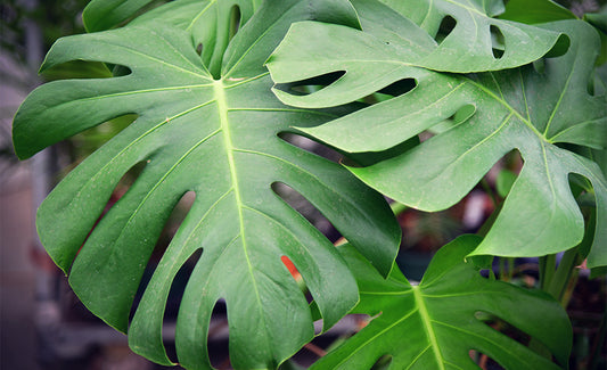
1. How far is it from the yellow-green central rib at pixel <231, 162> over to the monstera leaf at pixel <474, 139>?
Straight line: 0.259m.
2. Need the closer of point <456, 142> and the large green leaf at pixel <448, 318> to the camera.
Going with point <456, 142>.
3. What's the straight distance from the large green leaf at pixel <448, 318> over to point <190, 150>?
My estimate is 0.355m.
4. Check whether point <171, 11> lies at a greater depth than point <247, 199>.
yes
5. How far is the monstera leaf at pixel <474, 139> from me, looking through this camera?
Its depth is about 0.787m.
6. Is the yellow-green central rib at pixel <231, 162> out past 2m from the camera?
no
